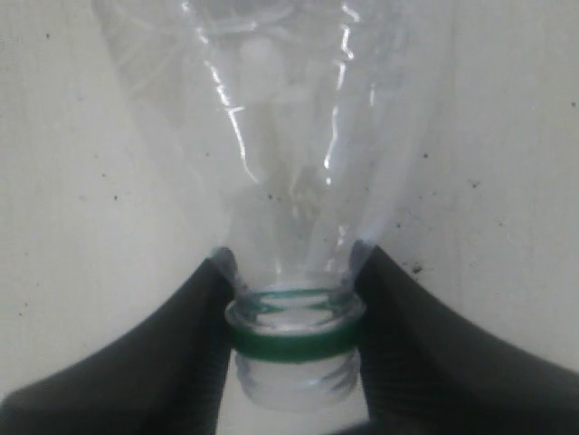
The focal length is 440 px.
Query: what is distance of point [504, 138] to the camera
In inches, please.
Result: 5
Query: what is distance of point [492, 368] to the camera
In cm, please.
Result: 7
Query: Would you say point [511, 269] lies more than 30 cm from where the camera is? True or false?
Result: false
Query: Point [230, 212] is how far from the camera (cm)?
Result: 15
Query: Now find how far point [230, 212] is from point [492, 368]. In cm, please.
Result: 10
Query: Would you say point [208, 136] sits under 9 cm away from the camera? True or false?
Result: false
